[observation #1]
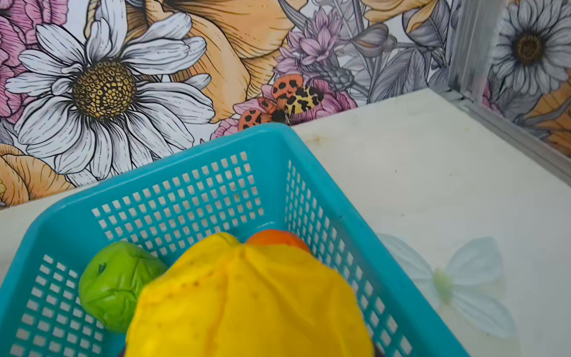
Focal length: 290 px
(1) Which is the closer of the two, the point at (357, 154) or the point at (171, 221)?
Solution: The point at (171, 221), I think.
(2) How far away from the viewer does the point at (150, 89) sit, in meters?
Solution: It's roughly 0.419m from the lens.
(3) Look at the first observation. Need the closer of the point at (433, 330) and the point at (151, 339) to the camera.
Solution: I'd say the point at (151, 339).
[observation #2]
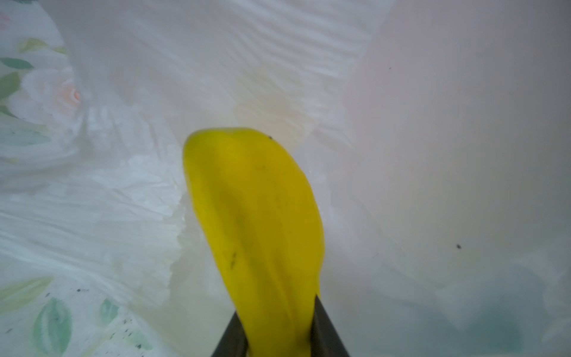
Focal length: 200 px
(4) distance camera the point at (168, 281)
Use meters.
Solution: I'd estimate 0.176m.
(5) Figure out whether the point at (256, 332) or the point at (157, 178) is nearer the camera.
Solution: The point at (256, 332) is closest.
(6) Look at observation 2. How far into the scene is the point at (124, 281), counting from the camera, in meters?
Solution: Somewhere near 0.166m.
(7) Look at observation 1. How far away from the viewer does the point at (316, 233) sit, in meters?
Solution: Close to 0.244m.
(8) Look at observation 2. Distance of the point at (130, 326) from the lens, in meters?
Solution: Roughly 0.155m from the viewpoint.
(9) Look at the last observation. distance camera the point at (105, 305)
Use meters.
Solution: Around 0.156m.
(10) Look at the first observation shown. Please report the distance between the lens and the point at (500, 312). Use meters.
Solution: Close to 0.249m.
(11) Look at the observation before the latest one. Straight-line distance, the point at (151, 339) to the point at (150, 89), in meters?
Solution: Best guess: 0.426m.
